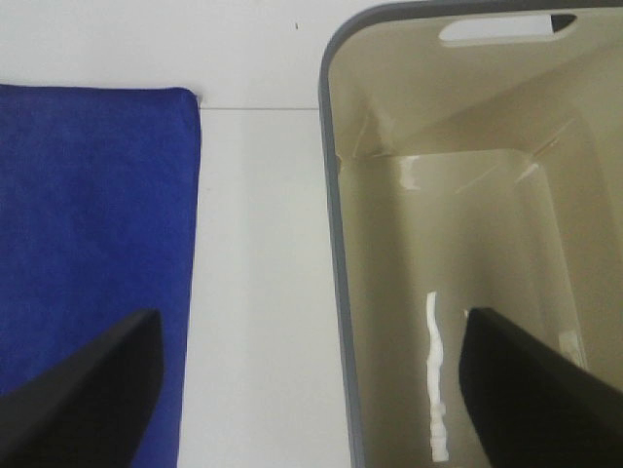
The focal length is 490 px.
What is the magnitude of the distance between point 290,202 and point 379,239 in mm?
93

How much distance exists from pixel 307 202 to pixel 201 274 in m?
0.121

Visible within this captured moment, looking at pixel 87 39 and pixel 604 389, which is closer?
pixel 604 389

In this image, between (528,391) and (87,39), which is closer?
(528,391)

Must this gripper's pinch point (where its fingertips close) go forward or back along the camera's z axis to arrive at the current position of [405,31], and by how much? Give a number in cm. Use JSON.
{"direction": "forward", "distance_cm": 17.3}

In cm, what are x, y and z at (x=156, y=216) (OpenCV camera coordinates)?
(-14.7, 0.0, 46.3)

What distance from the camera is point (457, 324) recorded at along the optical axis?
447mm

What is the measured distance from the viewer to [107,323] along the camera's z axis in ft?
1.439

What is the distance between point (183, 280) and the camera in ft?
1.478

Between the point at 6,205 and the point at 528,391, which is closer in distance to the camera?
the point at 528,391

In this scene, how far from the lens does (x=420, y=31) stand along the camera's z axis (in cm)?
29.4

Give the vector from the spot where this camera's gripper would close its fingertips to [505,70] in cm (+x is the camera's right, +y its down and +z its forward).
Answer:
(13.7, -13.5, 22.7)

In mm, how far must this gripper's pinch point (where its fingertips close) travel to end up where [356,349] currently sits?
331

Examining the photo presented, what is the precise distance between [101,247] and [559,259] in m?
0.429

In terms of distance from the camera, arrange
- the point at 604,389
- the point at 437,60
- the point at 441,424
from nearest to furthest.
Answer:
the point at 604,389 → the point at 437,60 → the point at 441,424

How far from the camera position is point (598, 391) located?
8.2cm

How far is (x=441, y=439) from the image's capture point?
16.71 inches

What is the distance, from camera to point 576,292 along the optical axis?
450 mm

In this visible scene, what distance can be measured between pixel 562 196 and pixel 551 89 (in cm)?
12.3

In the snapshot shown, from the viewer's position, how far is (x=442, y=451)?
16.60 inches

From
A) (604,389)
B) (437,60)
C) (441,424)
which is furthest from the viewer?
(441,424)

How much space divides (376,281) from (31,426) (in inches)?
15.60

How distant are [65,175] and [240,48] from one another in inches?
8.40

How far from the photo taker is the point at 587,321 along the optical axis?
436 mm

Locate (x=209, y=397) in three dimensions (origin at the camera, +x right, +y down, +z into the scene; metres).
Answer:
(-0.089, 0.157, 0.428)

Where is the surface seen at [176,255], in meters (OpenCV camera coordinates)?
(-0.126, 0.036, 0.455)

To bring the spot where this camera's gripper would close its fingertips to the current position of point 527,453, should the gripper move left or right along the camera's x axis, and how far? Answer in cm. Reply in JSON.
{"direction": "right", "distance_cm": 4.0}
